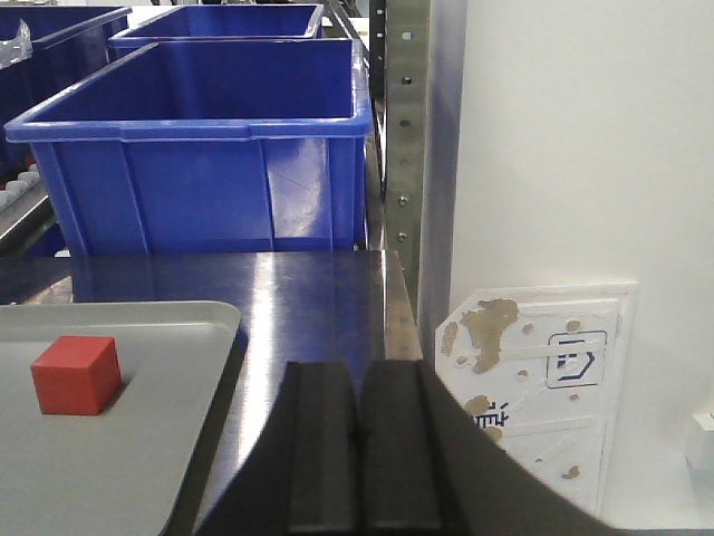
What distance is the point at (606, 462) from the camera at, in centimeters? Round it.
96
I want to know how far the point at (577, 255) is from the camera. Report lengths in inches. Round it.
33
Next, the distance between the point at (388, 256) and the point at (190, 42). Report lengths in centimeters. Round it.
56
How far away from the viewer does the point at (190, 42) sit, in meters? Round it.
0.91
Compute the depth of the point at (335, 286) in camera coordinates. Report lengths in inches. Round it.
20
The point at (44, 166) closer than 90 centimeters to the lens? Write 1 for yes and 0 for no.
1
